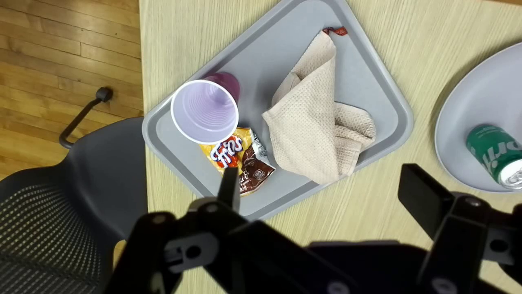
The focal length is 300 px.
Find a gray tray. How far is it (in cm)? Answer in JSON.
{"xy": [259, 57], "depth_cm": 47.6}
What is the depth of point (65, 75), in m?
1.32
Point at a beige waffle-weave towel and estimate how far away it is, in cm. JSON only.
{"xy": [321, 129], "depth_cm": 43.8}
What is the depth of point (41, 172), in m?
0.84
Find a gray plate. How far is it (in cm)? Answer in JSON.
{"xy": [484, 99], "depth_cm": 47.0}
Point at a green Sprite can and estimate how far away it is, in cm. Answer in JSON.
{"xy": [494, 147], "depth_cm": 43.5}
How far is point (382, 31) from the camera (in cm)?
44.5
